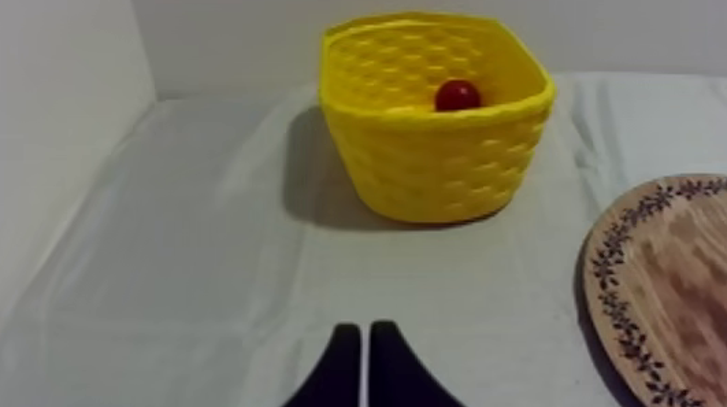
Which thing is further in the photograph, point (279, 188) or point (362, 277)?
point (279, 188)

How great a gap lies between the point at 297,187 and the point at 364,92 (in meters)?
0.141

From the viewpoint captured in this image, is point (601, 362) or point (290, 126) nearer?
point (601, 362)

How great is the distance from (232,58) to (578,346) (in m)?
0.560

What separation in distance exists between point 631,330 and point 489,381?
0.354 ft

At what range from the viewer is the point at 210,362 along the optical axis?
35.2cm

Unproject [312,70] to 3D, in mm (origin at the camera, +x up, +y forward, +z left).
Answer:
(176, 686, 66)

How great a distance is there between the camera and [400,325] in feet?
1.207

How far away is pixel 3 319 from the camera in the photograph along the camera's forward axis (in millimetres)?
391

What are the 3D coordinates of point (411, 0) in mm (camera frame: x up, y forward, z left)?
(254, 630, -61)

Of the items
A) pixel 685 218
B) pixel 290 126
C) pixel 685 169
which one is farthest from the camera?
pixel 290 126

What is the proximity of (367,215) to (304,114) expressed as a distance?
213 mm

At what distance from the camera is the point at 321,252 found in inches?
17.12

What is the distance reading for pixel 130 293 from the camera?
0.415m

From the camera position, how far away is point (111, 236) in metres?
0.482

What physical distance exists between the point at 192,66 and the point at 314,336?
47.6cm

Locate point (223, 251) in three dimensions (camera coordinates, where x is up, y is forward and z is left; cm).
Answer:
(-4.1, 44.6, 12.0)

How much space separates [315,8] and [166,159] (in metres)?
0.264

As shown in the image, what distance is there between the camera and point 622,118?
560 mm

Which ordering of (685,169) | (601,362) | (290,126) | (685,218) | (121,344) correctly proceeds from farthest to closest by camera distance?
(290,126) > (685,169) > (685,218) > (121,344) > (601,362)

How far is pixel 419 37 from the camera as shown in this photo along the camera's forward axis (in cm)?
56.0

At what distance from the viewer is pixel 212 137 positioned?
609mm

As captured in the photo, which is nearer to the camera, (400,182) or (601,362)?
(601,362)
